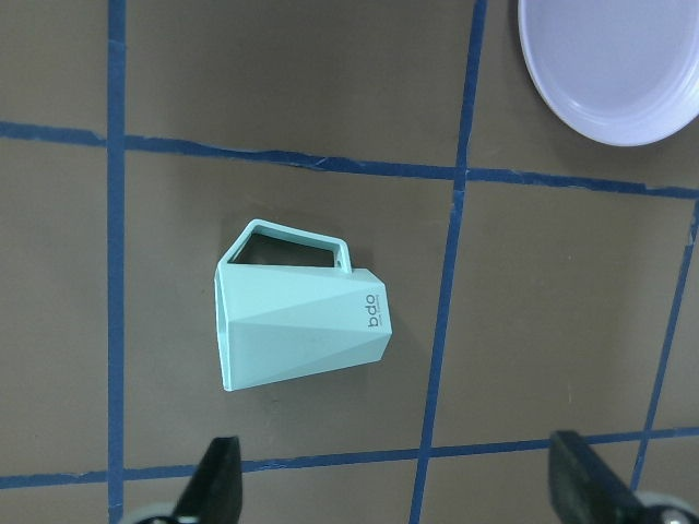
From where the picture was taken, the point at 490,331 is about 43 cm away.
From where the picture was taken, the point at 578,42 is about 39 cm away.
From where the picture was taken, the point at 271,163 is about 35 cm away.
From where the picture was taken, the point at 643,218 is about 45 cm away.
